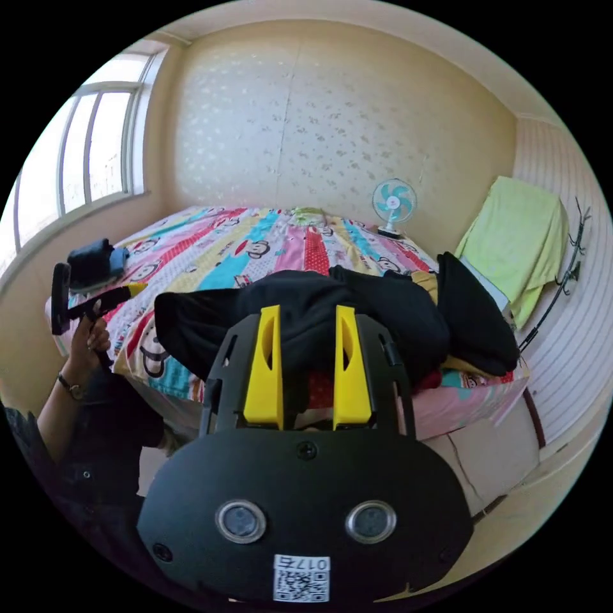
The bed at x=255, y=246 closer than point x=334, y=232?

Yes.

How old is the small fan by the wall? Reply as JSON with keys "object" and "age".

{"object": "fan", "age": "can't tell from the photo"}

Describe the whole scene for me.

A fisheye view of a bedroom, with a black and yellow gripper in front of a bed covered in a colorful cartoon-print sheet. Black clothing is heaped near the front of the bed, and a small fan sits near the far wall. A window is on the left, a yellow-green cloth hangs on the right, and a person's hand holds another device at the left.

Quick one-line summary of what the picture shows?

A gripper with yellow fingers faces dark clothes piled on a brightly patterned bed in a bedroom.

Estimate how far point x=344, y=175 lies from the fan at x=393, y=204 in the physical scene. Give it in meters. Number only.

0.515

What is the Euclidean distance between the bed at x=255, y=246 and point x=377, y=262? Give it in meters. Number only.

0.601

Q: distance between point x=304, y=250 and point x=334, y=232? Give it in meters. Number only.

0.455

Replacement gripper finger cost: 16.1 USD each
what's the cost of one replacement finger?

16.1 USD

